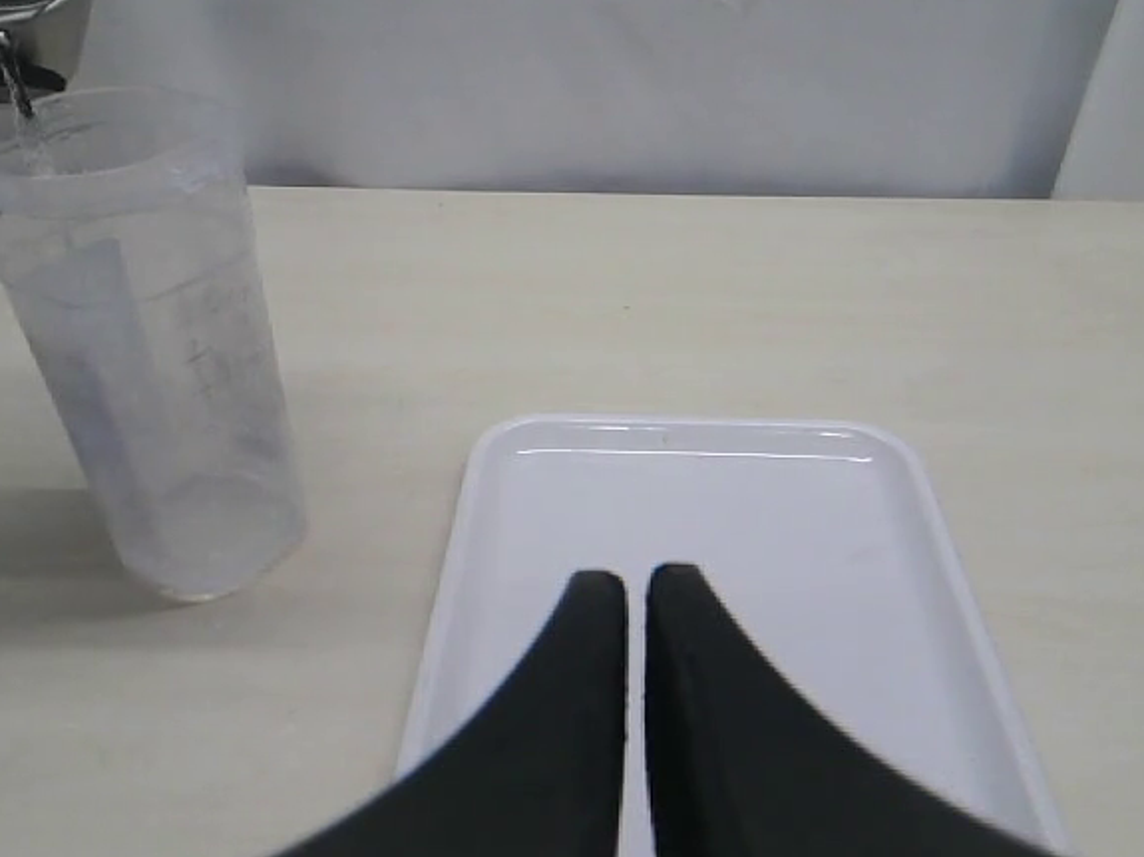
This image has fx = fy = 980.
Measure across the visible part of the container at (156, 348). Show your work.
Physical span: about 18.1 cm
Opposite edges: (89, 91), (175, 599)
Span in the image = sqrt((175 - 89)^2 + (599 - 91)^2) = 515 px
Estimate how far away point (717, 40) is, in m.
0.648
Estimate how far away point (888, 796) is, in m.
0.067
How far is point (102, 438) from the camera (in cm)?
32.6
